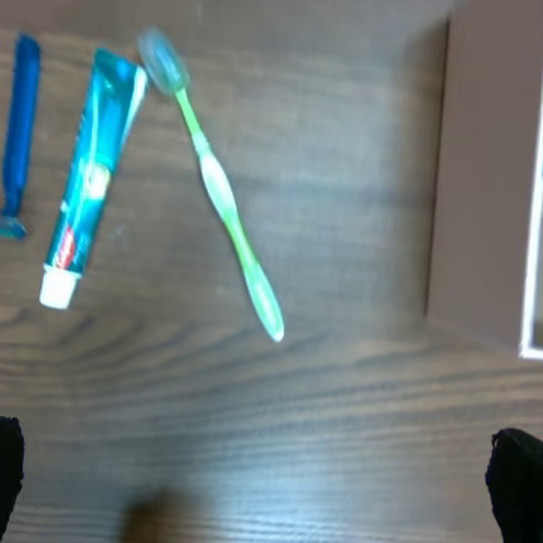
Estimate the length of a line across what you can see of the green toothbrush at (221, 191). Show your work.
True size: about 18.8 cm
Edges: (148, 29), (284, 330)
Size in pixels = sqrt((284 - 148)^2 + (330 - 29)^2) = 330 px
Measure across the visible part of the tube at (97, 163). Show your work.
True size: about 14.2 cm
Edges: (63, 307), (123, 60)
Size in pixels = sqrt((123 - 63)^2 + (307 - 60)^2) = 254 px
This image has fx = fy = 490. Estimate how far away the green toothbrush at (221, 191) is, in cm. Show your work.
Depth = focal length * true size / size in pixels = 490 * 18.8 / 330 = 27.9 cm
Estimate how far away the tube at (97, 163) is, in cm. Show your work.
Depth = focal length * true size / size in pixels = 490 * 14.2 / 254 = 27.4 cm
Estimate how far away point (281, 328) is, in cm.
29.5
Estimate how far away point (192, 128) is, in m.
0.28
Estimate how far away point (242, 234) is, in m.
0.29
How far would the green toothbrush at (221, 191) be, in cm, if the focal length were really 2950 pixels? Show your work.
Depth = focal length * true size / size in pixels = 2950 * 18.8 / 330 = 168.1 cm
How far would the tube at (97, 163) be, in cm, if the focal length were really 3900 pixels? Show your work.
Depth = focal length * true size / size in pixels = 3900 * 14.2 / 254 = 218.0 cm
